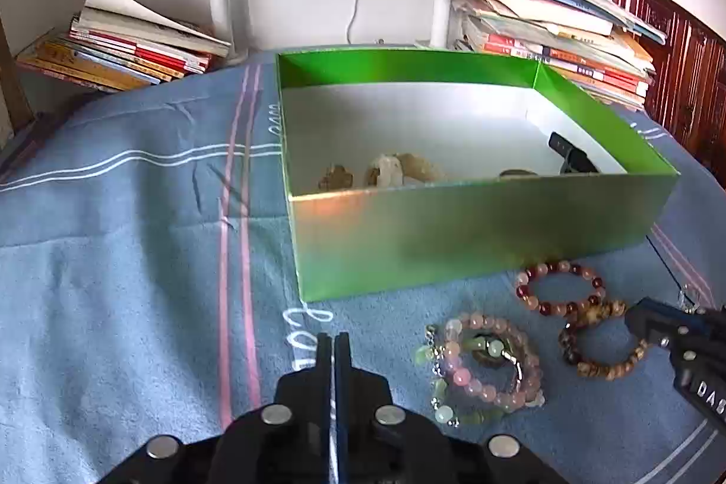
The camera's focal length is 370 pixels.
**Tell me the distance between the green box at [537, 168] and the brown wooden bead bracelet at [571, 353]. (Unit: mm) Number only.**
183

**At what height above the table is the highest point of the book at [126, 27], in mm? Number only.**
138

